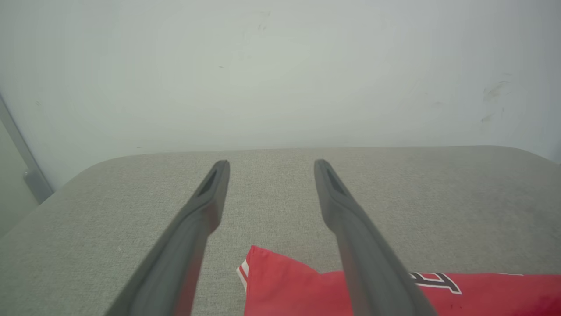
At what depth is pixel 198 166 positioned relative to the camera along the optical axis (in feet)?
1.406

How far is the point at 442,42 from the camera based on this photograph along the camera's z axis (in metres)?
0.573

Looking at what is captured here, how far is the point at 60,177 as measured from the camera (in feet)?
2.259

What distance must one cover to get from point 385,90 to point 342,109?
13.5 cm

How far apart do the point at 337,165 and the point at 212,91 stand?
0.388 metres

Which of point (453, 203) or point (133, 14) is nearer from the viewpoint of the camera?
point (453, 203)

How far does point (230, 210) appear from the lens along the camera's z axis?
0.309 m

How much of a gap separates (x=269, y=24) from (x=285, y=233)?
484 mm

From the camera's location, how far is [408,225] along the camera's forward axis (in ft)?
0.935

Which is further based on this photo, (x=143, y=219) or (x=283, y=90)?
(x=283, y=90)

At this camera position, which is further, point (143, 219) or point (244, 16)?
point (244, 16)

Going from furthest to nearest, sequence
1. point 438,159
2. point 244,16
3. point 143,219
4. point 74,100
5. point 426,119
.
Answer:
point 426,119 → point 74,100 → point 244,16 → point 438,159 → point 143,219

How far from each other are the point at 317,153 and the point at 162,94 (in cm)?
44.5

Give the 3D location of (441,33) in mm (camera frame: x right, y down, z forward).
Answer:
(439, -313, 562)

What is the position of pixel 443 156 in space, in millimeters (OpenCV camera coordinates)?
(364, 15, 465)

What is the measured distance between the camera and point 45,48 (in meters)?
0.511

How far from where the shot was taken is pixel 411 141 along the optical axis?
2.332 feet

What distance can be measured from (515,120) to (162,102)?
1.149 meters

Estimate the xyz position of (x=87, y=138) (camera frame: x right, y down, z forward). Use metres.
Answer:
(-0.574, -0.035, 0.630)

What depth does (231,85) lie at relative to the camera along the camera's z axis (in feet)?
1.918

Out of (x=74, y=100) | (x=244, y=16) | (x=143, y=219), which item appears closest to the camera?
(x=143, y=219)

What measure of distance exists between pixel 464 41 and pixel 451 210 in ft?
1.772

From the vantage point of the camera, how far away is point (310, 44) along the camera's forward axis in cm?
55.1
